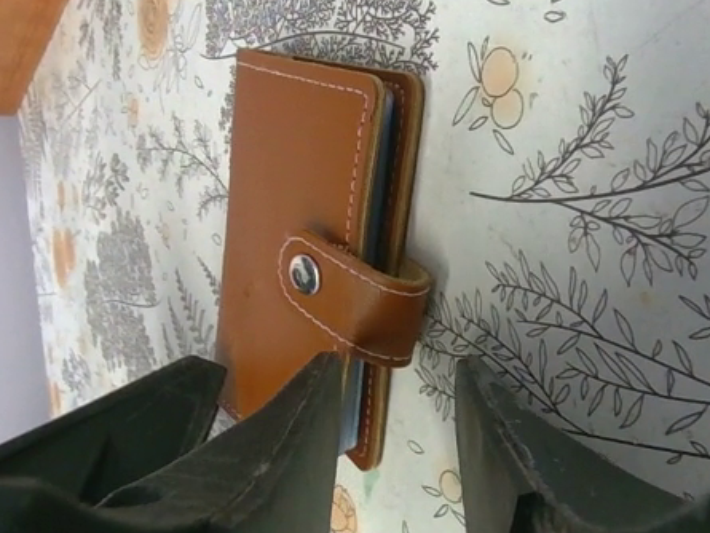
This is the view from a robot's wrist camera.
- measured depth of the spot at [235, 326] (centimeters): 21.2
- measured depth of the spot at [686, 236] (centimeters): 10.6
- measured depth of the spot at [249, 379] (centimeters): 20.6
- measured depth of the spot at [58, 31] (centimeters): 45.0
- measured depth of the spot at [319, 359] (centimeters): 13.8
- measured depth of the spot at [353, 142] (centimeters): 15.1
